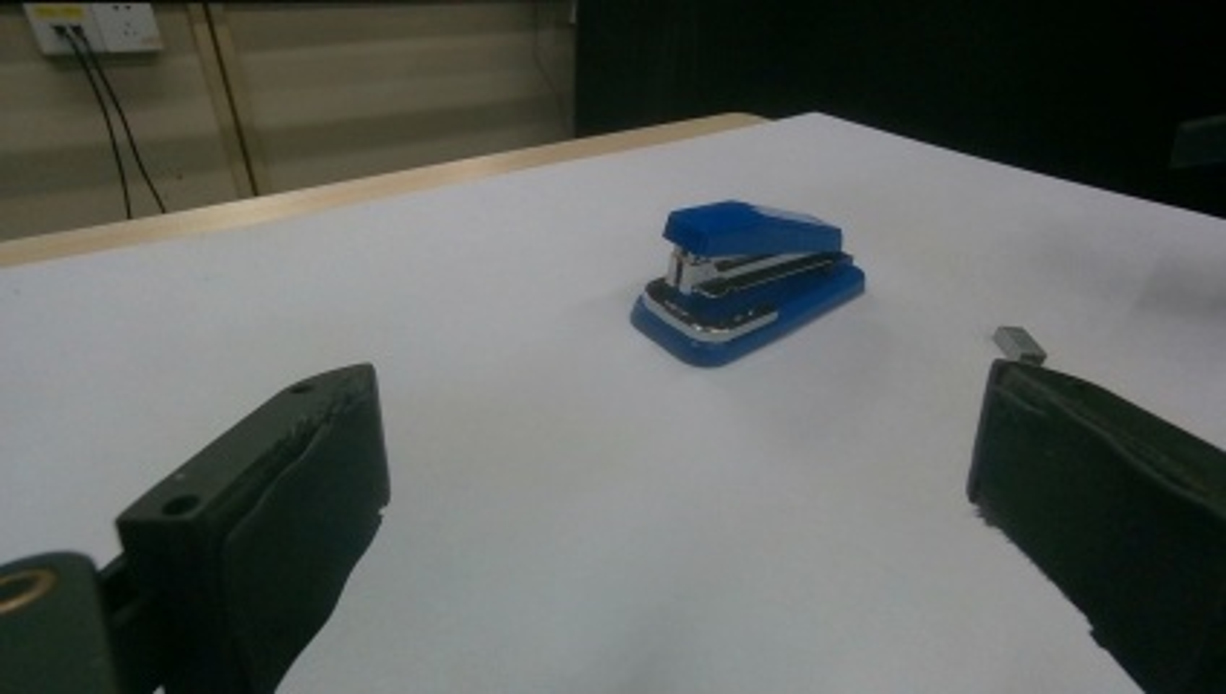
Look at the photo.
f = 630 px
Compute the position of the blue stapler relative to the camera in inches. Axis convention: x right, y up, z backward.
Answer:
(2.9, 1.4, -11.9)
